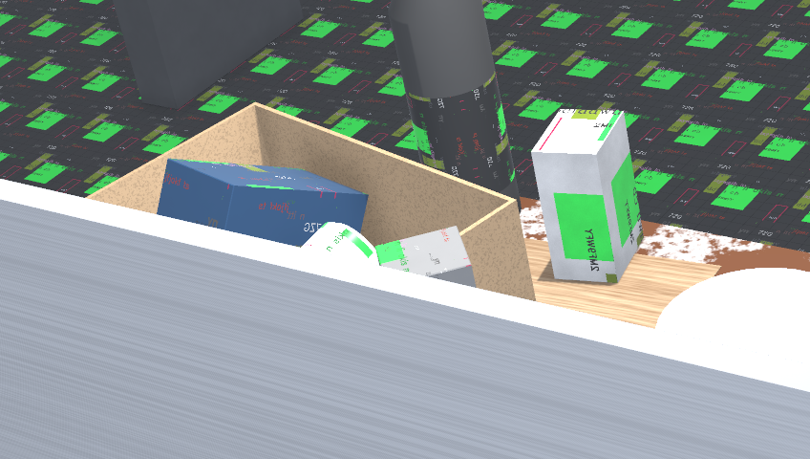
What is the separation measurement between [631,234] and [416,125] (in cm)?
23.1

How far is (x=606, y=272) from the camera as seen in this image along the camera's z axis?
1.88 m

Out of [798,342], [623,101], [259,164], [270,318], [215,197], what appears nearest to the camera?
[270,318]

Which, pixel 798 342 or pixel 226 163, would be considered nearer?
pixel 798 342

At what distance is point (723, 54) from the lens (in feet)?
13.93

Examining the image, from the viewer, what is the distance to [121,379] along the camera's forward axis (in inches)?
52.54

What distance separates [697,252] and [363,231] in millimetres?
336

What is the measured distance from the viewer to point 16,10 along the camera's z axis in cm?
520.3

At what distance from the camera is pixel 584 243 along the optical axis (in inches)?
73.60

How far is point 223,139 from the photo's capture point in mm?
2053

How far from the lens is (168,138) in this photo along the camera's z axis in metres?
4.42

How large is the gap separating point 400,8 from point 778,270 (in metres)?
0.42

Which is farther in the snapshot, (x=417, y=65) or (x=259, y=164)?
(x=259, y=164)

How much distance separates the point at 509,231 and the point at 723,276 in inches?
7.65

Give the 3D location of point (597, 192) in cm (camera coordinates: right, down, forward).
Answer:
(17.2, -3.3, 183.3)

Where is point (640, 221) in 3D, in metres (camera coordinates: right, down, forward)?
(0.221, -0.008, 1.926)

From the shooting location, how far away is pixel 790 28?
4289 millimetres

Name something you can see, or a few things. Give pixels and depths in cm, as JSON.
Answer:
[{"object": "plate", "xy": [747, 312], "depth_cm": 179.3}]
